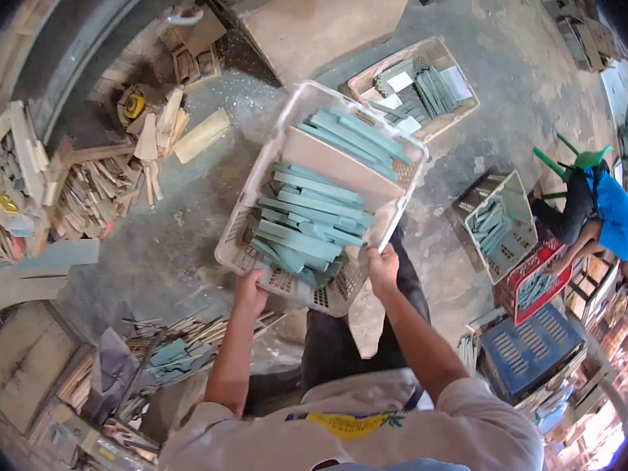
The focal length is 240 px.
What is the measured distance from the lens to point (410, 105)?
894 mm

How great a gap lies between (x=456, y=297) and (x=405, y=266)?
812 millimetres

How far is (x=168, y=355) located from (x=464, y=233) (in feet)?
6.554

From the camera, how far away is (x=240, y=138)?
0.976 metres

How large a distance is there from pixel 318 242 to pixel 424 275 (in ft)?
3.129

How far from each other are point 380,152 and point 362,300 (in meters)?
0.956

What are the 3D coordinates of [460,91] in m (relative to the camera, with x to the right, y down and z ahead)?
(0.629, -0.619, 0.759)

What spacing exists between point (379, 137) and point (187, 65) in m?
0.932

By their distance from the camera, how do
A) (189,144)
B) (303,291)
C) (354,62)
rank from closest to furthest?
(303,291) → (354,62) → (189,144)

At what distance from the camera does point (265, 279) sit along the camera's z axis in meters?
0.544

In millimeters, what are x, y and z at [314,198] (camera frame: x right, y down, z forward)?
(2, -90, 579)

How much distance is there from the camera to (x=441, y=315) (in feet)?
4.614

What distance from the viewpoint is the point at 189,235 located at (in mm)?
1163

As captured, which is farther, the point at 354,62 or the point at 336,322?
the point at 354,62

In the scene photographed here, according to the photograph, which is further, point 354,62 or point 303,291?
point 354,62

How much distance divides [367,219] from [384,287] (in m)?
0.189

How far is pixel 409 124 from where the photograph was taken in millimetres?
895

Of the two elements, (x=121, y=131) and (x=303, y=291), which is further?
(x=121, y=131)

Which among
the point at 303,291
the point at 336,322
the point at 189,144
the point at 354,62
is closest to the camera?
the point at 303,291

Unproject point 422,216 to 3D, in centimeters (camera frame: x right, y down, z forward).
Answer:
(53.7, -9.6, 112.1)

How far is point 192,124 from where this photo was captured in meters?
0.930

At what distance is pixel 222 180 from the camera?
1064mm

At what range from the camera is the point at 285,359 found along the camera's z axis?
1539mm
